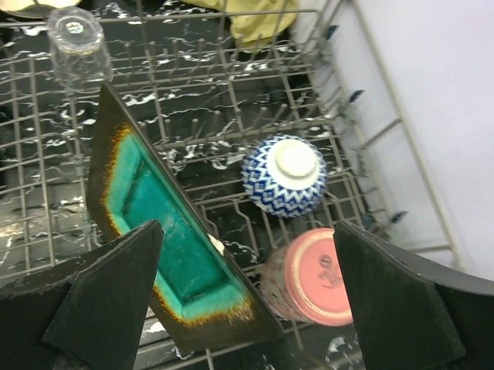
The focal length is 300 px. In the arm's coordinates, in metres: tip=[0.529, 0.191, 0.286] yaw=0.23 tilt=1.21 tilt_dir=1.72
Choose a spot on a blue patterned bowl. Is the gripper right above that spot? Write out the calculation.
Blue patterned bowl: pixel (283, 173)
Spot straight below the gripper: (229, 244)
Error right in the picture: about 0.081 m
Error up in the picture: about 0.105 m
Picture right, in the arm's axes = (cos(yaw), sin(yaw)) = (cos(0.23), sin(0.23)) = (0.974, 0.228)
Picture up, in the arm's axes = (-sin(yaw), cos(yaw)) = (-0.228, 0.974)
Move = error right * picture right + error up * picture up = 0.081 * (0.974, 0.228) + 0.105 * (-0.228, 0.974) = (0.055, 0.121) m
New position = tip + move = (0.529, 0.191) + (0.055, 0.121) = (0.584, 0.312) m
Length of the move = sqrt(0.055^2 + 0.121^2) = 0.133 m
Lined up (within 0.02 m)? 0.133 >= 0.02, so no
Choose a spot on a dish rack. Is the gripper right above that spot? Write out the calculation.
Dish rack: pixel (227, 96)
Spot straight below the gripper: (229, 244)
Error right in the picture: about 0.023 m
Error up in the picture: about 0.269 m
Picture right, in the arm's axes = (cos(yaw), sin(yaw)) = (cos(0.23), sin(0.23)) = (0.974, 0.228)
Picture up, in the arm's axes = (-sin(yaw), cos(yaw)) = (-0.228, 0.974)
Move = error right * picture right + error up * picture up = 0.023 * (0.974, 0.228) + 0.269 * (-0.228, 0.974) = (-0.039, 0.267) m
New position = tip + move = (0.529, 0.191) + (-0.039, 0.267) = (0.490, 0.458) m
Length of the move = sqrt((-0.039)^2 + 0.267^2) = 0.270 m
Lined up (within 0.02 m)? 0.270 >= 0.02, so no
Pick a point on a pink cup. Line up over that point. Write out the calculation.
Pink cup: pixel (302, 287)
Spot straight below the gripper: (229, 244)
Error right in the picture: about 0.074 m
Error up in the picture: about -0.027 m
Picture right, in the arm's axes = (cos(yaw), sin(yaw)) = (cos(0.23), sin(0.23)) = (0.974, 0.228)
Picture up, in the arm's axes = (-sin(yaw), cos(yaw)) = (-0.228, 0.974)
Move = error right * picture right + error up * picture up = 0.074 * (0.974, 0.228) + (-0.027) * (-0.228, 0.974) = (0.078, -0.009) m
New position = tip + move = (0.529, 0.191) + (0.078, -0.009) = (0.607, 0.182) m
Length of the move = sqrt(0.078^2 + (-0.009)^2) = 0.079 m
Lined up before moving (within 0.02 m)? 0.079 >= 0.02, so no
